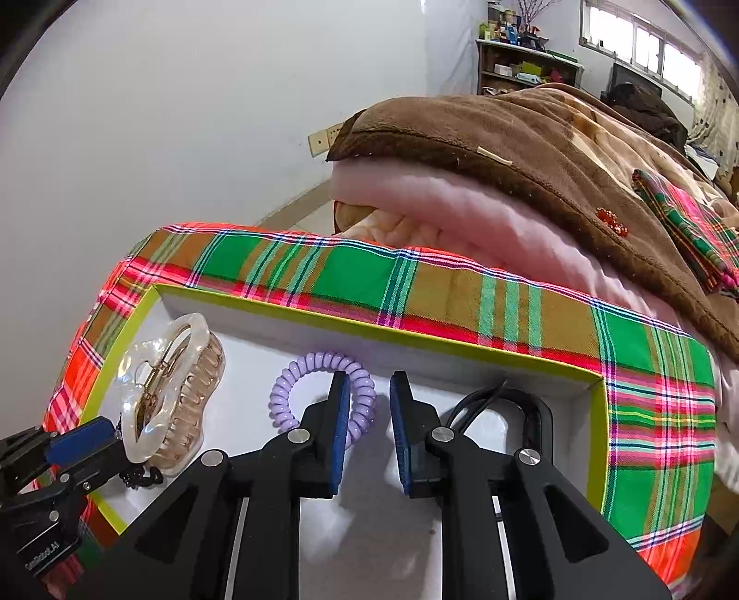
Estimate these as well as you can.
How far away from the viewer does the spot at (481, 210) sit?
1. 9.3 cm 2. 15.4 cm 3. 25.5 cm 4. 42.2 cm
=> 3
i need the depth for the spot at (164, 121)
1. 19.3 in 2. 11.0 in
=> 1
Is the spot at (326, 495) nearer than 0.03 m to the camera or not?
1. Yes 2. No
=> 2
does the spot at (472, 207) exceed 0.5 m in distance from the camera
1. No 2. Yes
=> 1
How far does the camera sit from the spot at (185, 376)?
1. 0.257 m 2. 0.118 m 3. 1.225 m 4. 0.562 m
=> 2
